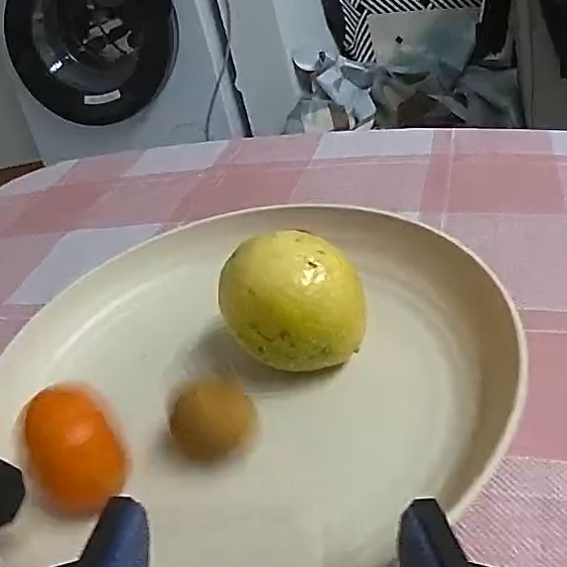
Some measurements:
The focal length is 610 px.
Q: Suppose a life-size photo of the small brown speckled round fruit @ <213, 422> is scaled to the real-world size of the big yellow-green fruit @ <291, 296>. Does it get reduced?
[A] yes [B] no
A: [B]
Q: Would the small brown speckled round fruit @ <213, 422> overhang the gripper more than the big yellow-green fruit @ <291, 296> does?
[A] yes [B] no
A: [B]
